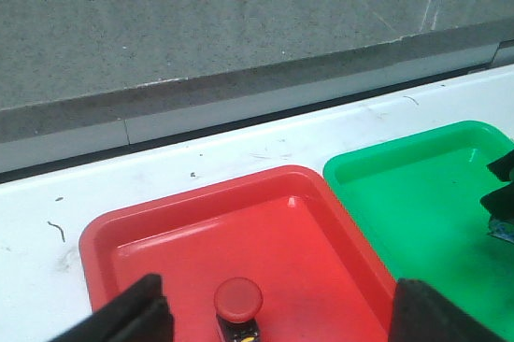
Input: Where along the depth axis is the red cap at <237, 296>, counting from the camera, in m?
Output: 0.36m.
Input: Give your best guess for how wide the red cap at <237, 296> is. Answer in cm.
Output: 4cm.
